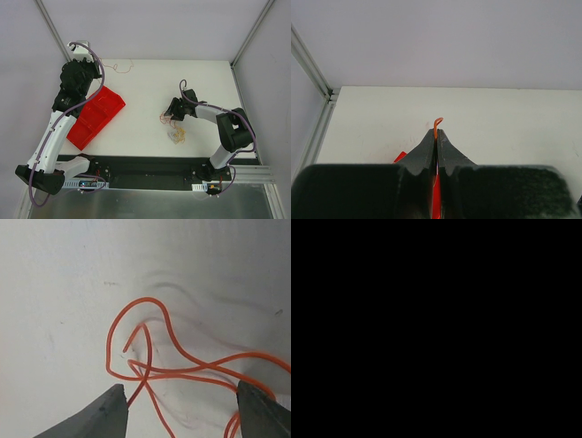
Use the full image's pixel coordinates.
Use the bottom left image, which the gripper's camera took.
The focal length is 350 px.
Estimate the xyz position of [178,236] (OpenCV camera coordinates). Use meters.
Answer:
(0.013, -0.036, 0.136)

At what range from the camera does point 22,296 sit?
23.8cm

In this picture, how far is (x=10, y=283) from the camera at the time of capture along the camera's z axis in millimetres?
239

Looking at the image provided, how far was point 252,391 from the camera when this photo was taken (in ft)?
0.407

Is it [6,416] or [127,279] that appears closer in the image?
[127,279]

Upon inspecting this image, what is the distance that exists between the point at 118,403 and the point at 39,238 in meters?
0.113

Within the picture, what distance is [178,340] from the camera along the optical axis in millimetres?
160

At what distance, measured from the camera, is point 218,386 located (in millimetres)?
156

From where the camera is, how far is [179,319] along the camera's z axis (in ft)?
0.506

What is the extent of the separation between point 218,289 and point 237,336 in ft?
0.068

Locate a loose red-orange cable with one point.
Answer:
(142, 300)

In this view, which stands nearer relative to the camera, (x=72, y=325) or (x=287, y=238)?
(x=287, y=238)

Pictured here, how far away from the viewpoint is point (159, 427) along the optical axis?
0.664 ft

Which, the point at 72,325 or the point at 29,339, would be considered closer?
the point at 72,325

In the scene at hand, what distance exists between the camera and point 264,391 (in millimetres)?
139

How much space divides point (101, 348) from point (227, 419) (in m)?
0.084

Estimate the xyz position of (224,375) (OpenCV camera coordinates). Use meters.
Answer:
(0.035, 0.021, 0.151)
